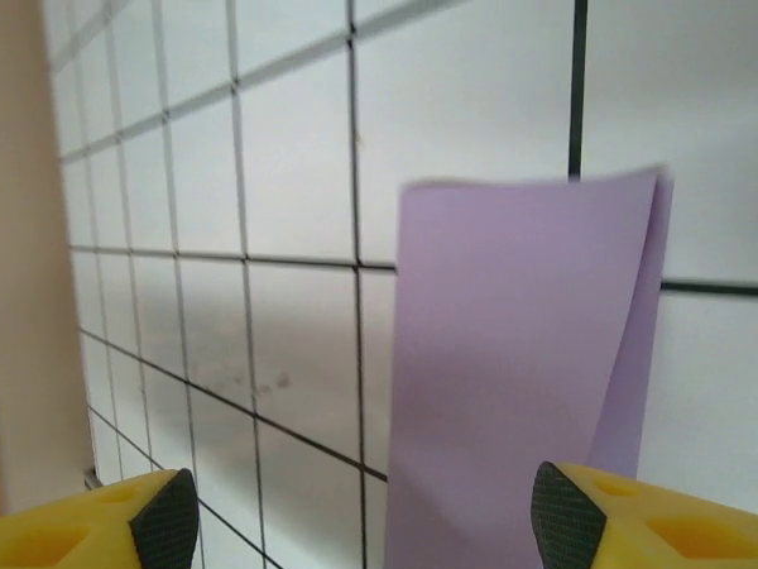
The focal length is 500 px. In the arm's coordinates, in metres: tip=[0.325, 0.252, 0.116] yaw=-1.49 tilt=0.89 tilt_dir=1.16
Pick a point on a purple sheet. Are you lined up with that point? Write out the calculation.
Purple sheet: pixel (528, 287)
Going straight down, the gripper lands at: (592, 393)
Gap right in the image: about -0.021 m
Gap up in the image: about 0.034 m
Image right, in the arm's axes = (cos(yaw), sin(yaw)) = (cos(-1.49), sin(-1.49)) = (0.081, -0.997)
Image up, in the arm's axes = (-sin(yaw), cos(yaw)) = (0.997, 0.081)
Move = gap right * image right + gap up * image up = -0.021 * (0.081, -0.997) + 0.034 * (0.997, 0.081) = (0.032, 0.024) m
Goal = tip + move = (0.325, 0.252) + (0.032, 0.024) = (0.357, 0.276) m
Distance to move = sqrt(0.032^2 + 0.024^2) = 0.040 m
Lined up (within 0.02 m)? 0.040 >= 0.02, so no
